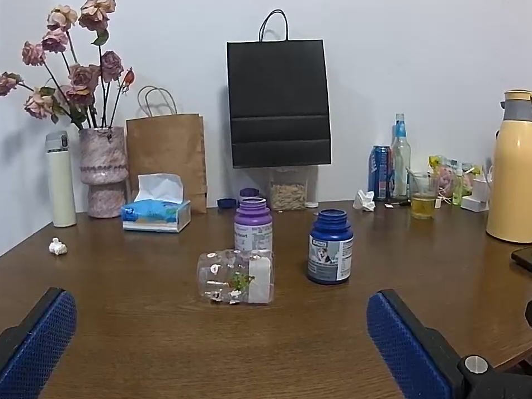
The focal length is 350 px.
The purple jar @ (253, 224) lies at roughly 53.8 centimetres from the camera.
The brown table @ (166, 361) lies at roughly 30.6 centimetres from the camera.
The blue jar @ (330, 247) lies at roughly 44.5 centimetres from the camera.
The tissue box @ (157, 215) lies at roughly 72.5 centimetres from the camera.
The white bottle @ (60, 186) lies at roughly 77.7 centimetres from the camera.
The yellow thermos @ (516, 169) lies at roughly 49.0 centimetres from the camera.
